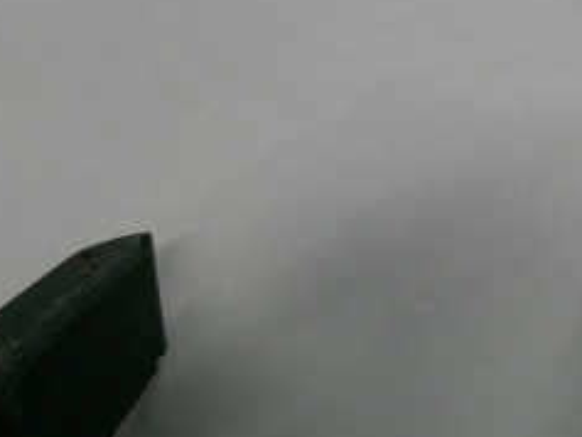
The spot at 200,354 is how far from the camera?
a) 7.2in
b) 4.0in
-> b
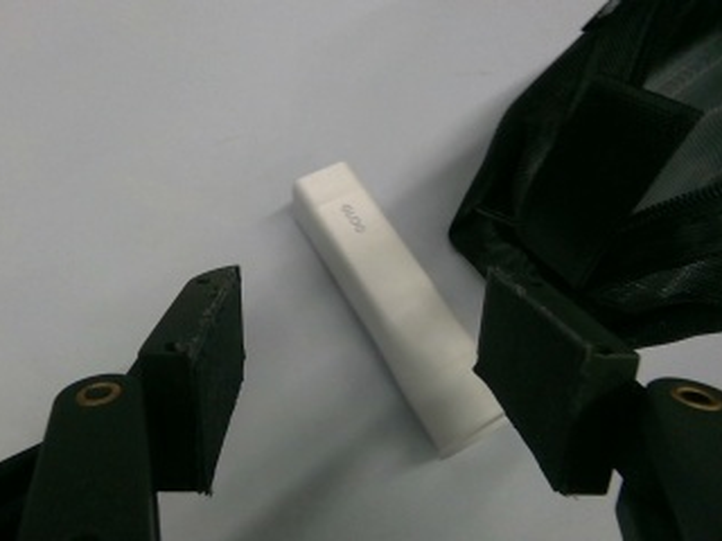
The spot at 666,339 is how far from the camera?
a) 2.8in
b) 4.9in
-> b
